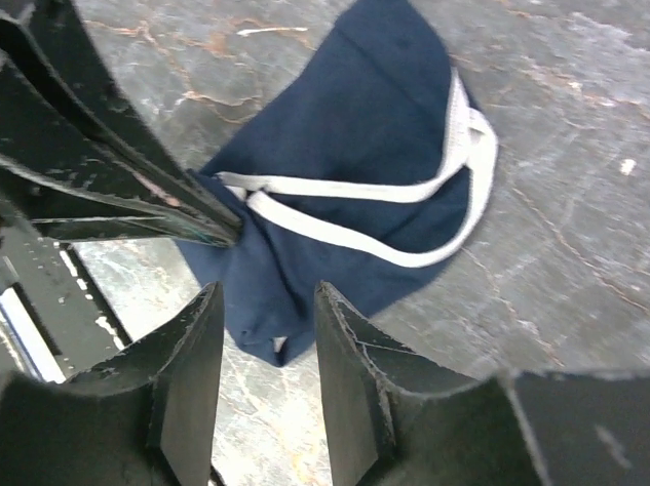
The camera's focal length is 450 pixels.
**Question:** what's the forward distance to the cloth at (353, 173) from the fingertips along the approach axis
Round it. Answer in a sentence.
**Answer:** The approach-axis offset between the TCP and the cloth at (353, 173) is 6 centimetres.

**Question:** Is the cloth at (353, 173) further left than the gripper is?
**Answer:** no

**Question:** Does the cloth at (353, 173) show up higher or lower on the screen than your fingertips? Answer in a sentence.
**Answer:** In the photo, the cloth at (353, 173) appears higher than the fingertips.

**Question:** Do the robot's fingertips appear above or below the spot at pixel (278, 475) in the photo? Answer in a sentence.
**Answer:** In the photo, the robot's fingertips are above the spot at pixel (278, 475).

